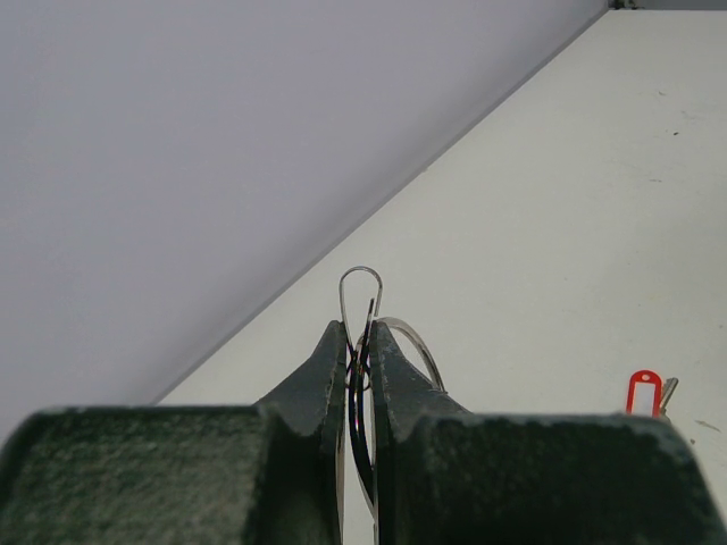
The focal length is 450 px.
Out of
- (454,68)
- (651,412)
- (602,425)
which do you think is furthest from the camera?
(454,68)

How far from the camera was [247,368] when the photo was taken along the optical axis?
0.603 m

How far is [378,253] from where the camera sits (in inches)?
24.18

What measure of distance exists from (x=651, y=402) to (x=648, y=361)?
3.7 centimetres

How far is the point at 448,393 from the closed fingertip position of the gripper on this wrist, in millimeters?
65

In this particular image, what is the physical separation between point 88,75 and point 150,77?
2.34 inches

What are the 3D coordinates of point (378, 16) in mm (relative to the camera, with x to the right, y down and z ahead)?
(19, -336, 570)

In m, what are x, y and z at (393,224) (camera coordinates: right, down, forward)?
(0.042, -0.076, 0.639)

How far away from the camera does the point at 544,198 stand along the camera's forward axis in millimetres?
531

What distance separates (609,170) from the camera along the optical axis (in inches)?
20.03

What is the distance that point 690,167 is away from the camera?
461 millimetres

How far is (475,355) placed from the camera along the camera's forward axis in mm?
448

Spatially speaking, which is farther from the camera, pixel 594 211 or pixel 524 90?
pixel 524 90

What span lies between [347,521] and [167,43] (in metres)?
0.521

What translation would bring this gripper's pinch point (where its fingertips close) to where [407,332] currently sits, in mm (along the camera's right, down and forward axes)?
(49, 44, 355)

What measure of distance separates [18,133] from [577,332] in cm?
58.9

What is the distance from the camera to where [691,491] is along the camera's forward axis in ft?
0.100

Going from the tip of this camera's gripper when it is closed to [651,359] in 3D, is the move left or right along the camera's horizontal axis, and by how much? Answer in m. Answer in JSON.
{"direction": "right", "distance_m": 0.240}

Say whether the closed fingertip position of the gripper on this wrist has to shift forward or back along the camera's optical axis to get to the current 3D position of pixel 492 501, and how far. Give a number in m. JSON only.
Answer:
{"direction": "back", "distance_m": 0.115}

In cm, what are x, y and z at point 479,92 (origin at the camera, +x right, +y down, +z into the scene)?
(18.3, -29.2, 70.0)

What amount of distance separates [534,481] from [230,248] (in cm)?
62.8

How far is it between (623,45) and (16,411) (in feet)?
3.227

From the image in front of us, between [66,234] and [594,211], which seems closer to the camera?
[594,211]

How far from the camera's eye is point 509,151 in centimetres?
61.2

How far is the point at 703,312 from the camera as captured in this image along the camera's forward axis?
0.370 metres

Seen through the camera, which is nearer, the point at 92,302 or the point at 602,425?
the point at 602,425

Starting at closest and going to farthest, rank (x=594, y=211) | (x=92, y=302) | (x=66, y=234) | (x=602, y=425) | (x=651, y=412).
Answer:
1. (x=602, y=425)
2. (x=651, y=412)
3. (x=594, y=211)
4. (x=66, y=234)
5. (x=92, y=302)
